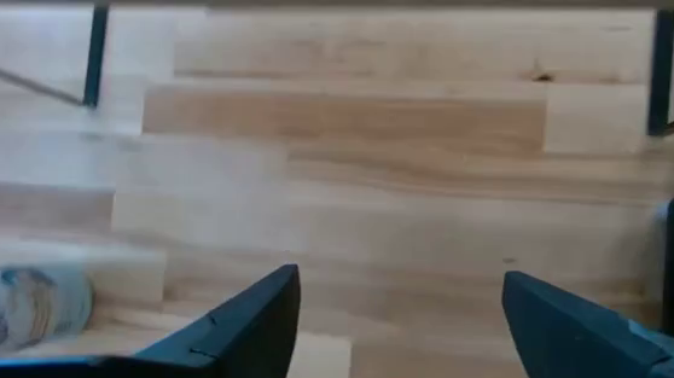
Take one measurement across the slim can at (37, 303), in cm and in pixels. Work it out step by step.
Physical span ≈ 5.2 cm
Opposite edges: (37, 265), (37, 343)
Apparent span = 343 - 265 = 78 px
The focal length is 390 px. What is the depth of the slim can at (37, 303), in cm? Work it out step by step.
Depth = focal length × physical span / apparent span = 390 × 5.2 / 78 = 26.0 cm
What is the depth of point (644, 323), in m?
0.230
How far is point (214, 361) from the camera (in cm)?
5.9
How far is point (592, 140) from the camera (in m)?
0.240
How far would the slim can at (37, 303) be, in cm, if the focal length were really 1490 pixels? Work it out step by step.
Depth = focal length × physical span / apparent span = 1490 × 5.2 / 78 = 99.3 cm
